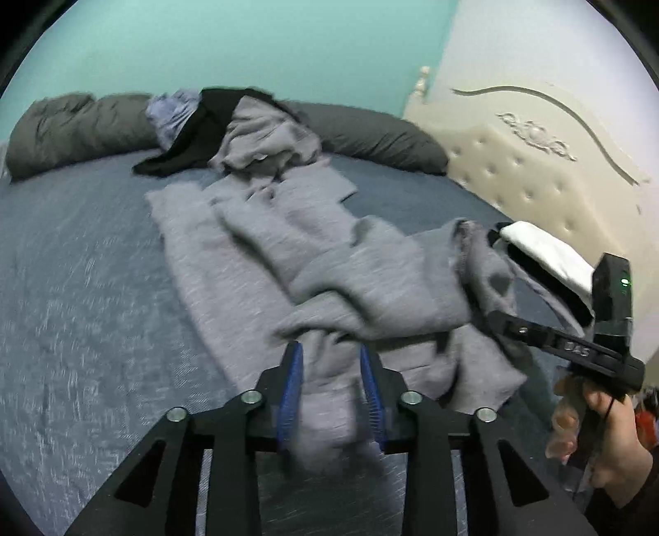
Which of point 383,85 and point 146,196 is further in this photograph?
point 383,85

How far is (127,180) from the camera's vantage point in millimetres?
374

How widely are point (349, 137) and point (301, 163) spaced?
0.938ft

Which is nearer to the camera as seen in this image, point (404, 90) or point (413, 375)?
point (413, 375)

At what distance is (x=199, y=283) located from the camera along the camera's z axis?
8.22 inches

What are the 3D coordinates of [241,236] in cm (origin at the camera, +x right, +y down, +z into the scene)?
(-9.2, -4.6, 25.0)

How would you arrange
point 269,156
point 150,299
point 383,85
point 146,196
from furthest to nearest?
point 383,85 > point 269,156 > point 146,196 > point 150,299

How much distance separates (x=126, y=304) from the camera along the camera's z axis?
0.621 ft

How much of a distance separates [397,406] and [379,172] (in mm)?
861

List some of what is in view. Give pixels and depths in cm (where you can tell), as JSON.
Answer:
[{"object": "dark bolster", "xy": [370, 136], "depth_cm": 80.9}, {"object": "blue bed", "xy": [82, 297]}]

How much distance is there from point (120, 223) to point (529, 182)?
3.821ft

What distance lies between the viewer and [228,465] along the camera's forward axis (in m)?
0.048

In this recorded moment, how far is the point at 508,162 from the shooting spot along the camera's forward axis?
29.03 inches

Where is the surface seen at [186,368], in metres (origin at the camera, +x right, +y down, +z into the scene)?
(-0.117, 0.071, 0.174)

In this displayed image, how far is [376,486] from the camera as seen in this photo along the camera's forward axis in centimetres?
14.4

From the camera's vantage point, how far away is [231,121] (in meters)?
0.549

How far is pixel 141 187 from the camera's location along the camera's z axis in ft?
1.195

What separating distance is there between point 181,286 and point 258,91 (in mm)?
704
